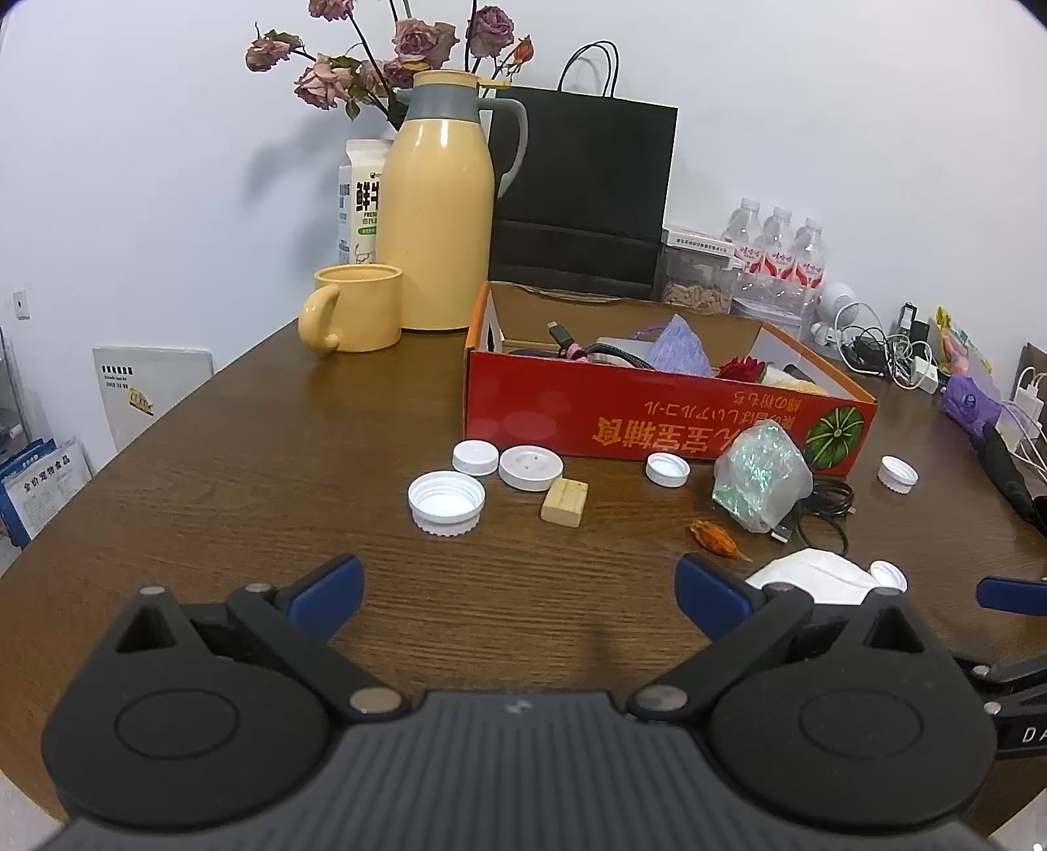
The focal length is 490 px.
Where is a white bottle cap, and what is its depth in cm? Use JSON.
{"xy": [525, 468], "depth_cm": 30.2}
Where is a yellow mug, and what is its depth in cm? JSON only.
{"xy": [354, 308], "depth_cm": 45.4}
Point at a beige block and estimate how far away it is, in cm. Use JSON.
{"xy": [565, 501], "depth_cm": 27.2}
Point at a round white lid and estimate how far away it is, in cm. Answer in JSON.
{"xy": [667, 468], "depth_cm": 31.9}
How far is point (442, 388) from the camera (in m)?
0.420
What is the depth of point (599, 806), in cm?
4.0
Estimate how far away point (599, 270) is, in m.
0.650
